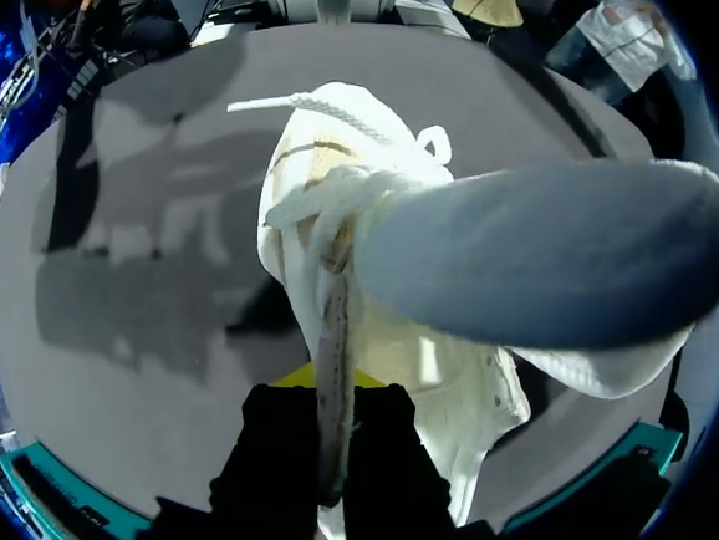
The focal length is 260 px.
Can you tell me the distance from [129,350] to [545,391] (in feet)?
1.236

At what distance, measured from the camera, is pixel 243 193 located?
17.6 centimetres

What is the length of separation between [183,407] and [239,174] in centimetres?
19.2

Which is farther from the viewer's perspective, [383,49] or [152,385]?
[383,49]

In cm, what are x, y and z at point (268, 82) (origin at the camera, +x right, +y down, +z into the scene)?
(-8.2, -17.4, 18.8)

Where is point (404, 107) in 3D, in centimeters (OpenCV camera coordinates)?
(4.2, -14.1, 19.6)

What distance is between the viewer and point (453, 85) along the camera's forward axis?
0.205 metres

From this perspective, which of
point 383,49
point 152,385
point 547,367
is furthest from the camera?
point 383,49

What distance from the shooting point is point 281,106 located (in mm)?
186

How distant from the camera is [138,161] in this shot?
6.70 inches

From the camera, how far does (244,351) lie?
165 mm

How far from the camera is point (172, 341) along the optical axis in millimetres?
160

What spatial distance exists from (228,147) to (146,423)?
25.7 centimetres

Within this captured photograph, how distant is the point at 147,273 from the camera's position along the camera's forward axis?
0.163 metres

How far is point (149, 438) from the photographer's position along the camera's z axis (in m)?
0.144

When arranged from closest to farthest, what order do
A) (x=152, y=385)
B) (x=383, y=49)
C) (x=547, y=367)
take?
(x=152, y=385) → (x=547, y=367) → (x=383, y=49)

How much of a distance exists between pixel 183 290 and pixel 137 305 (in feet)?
0.175

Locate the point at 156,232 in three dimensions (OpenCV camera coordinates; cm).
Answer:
(-16.5, -3.1, 16.7)

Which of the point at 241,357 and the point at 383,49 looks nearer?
the point at 241,357

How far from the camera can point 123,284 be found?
0.521 feet

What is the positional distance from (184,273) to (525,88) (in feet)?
1.350

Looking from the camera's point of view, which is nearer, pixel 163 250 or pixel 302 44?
pixel 163 250

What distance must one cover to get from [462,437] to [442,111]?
0.924ft
